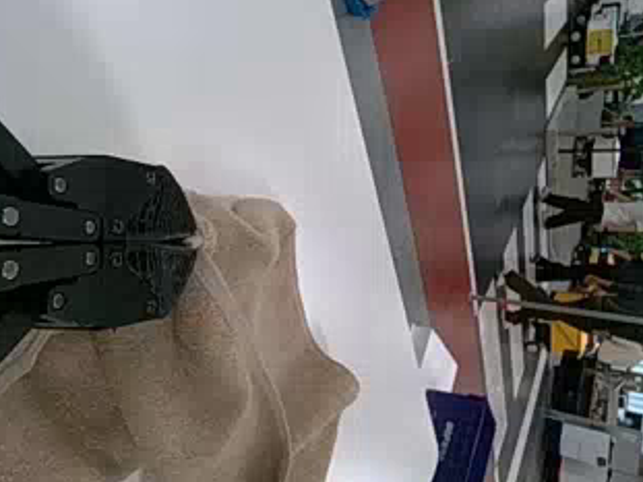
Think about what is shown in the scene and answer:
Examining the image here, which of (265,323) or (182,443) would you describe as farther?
(265,323)

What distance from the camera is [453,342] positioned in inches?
132.53

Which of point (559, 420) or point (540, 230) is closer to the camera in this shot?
point (540, 230)

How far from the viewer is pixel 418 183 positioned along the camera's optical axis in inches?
103.55

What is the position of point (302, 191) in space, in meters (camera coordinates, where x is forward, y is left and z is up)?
(0.457, 0.018, 0.050)

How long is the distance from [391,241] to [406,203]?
0.846 ft

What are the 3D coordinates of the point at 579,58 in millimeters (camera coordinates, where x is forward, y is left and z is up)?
(7234, -4341, 3057)

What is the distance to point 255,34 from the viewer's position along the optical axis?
0.388 metres

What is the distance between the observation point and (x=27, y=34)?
25.1 cm

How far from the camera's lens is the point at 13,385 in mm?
255

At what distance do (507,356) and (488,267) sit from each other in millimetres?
1563

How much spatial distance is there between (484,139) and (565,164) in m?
4.343

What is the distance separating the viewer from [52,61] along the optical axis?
0.262 m

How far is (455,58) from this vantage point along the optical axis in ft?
9.895

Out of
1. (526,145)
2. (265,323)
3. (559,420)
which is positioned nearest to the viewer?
(265,323)

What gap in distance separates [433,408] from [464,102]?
2144mm

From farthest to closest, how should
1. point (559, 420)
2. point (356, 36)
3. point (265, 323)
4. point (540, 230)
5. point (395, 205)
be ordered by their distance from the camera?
point (559, 420)
point (540, 230)
point (395, 205)
point (356, 36)
point (265, 323)

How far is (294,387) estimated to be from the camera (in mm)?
438

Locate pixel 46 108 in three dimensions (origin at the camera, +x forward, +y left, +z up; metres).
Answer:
(0.261, 0.156, 0.075)

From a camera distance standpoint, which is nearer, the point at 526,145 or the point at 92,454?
the point at 92,454

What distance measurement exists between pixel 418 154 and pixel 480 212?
1.352m

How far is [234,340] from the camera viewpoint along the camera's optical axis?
12.09 inches

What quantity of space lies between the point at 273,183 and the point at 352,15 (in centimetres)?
178.0
